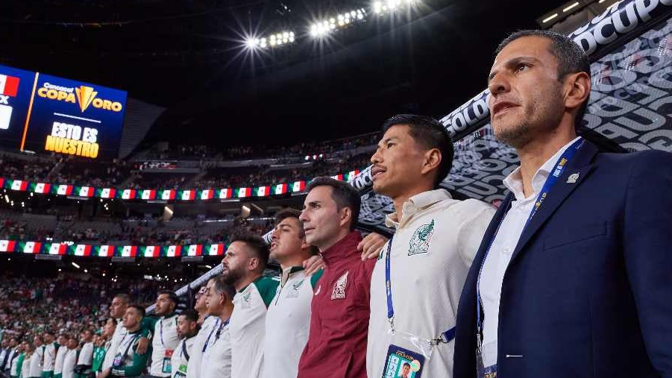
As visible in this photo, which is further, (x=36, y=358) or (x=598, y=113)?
(x=36, y=358)

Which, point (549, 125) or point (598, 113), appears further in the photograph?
point (598, 113)

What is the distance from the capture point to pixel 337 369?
91.8 inches

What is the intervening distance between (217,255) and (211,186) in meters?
5.39

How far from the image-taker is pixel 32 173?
30729 mm

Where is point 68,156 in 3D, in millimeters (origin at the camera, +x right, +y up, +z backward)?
(-16857, 2021, -32808)

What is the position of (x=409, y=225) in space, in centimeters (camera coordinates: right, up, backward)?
(32, -16, -224)

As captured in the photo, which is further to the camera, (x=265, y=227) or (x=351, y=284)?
(x=265, y=227)

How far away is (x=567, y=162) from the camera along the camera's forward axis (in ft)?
4.41

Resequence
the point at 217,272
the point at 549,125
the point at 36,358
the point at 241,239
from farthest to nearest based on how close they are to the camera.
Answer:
1. the point at 36,358
2. the point at 217,272
3. the point at 241,239
4. the point at 549,125

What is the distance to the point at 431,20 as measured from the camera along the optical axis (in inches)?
777

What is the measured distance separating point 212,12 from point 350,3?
653 centimetres

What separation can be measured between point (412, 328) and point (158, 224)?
3197cm

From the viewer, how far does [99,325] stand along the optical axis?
22.6 meters

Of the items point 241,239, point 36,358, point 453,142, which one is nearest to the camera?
point 453,142

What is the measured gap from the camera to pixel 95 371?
9.34 meters

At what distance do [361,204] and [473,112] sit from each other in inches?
58.0

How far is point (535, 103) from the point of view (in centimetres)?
149

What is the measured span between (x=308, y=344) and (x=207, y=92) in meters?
29.9

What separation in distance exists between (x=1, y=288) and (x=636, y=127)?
31103 mm

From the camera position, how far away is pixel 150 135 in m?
34.3

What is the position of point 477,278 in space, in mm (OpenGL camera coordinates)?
(410, -259, -1488)

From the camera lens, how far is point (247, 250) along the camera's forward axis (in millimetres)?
4530
